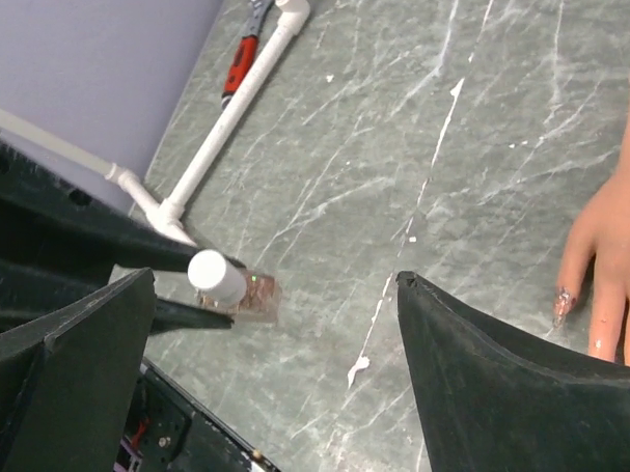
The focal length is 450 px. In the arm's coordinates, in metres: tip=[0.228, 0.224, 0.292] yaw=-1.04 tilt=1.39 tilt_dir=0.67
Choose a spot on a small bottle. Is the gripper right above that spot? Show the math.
Small bottle: at (240, 293)
Spot straight below the gripper: (508, 374)
Gap right in the image ≈ -0.037 m
Gap up in the image ≈ 0.008 m
Image right, in the arm's axes = (cos(yaw), sin(yaw)) = (cos(-1.04), sin(-1.04)) = (0.506, -0.862)
Image up, in the arm's axes = (-sin(yaw), cos(yaw)) = (0.862, 0.506)
Move = gap right × image right + gap up × image up = -0.037 × (0.506, -0.862) + 0.008 × (0.862, 0.506) = (-0.012, 0.036) m
New position = tip + move = (0.228, 0.224) + (-0.012, 0.036) = (0.216, 0.260) m
Length of the move = √((-0.012)² + 0.036²) = 0.038 m
Lined up (within 0.02 m)? 0.038 ≥ 0.02, so no
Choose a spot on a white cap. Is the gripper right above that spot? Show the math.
White cap: at (215, 277)
Spot straight below the gripper: (508, 374)
Gap right in the image ≈ -0.029 m
Gap up in the image ≈ 0.008 m
Image right, in the arm's axes = (cos(yaw), sin(yaw)) = (cos(-1.04), sin(-1.04)) = (0.506, -0.862)
Image up, in the arm's axes = (-sin(yaw), cos(yaw)) = (0.862, 0.506)
Move = gap right × image right + gap up × image up = -0.029 × (0.506, -0.862) + 0.008 × (0.862, 0.506) = (-0.008, 0.029) m
New position = tip + move = (0.228, 0.224) + (-0.008, 0.029) = (0.220, 0.253) m
Length of the move = √((-0.008)² + 0.029²) = 0.030 m
Lined up (within 0.02 m)? 0.030 ≥ 0.02, so no
